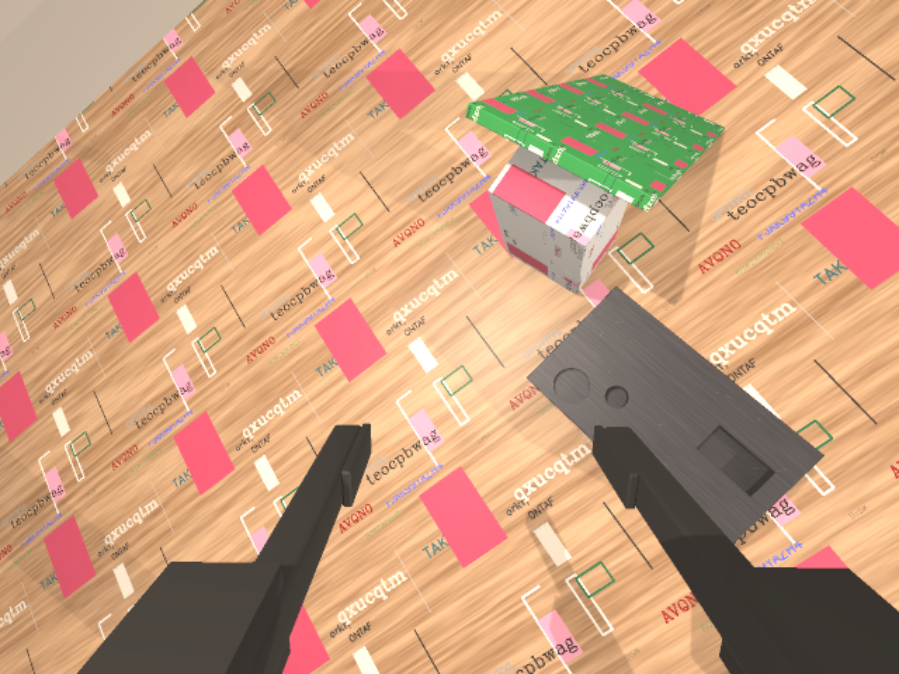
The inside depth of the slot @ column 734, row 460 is 0.010 meters.
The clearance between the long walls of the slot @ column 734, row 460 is 0.022 meters.
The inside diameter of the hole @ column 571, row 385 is 0.026 meters.
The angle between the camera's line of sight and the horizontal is 74 deg.
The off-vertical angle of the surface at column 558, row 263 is 0 deg.
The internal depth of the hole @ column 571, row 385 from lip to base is 0.006 meters.
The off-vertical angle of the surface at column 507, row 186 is 90 deg.
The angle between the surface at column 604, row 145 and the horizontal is 45 deg.
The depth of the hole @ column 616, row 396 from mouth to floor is 0.011 meters.
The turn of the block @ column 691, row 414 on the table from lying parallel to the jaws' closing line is 45 deg.
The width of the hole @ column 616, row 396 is 0.016 meters.
